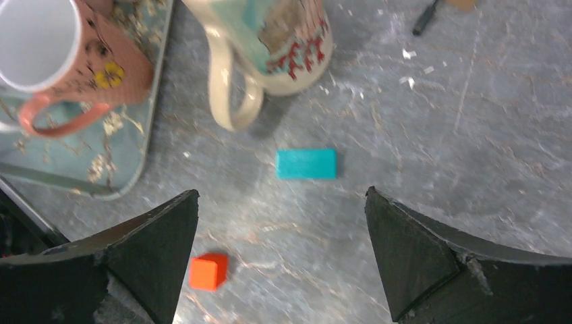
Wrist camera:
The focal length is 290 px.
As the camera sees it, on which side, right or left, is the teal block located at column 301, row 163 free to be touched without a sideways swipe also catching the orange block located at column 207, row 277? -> right
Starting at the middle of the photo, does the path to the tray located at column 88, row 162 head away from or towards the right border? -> away from
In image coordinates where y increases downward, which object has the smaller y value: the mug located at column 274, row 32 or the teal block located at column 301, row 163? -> the mug
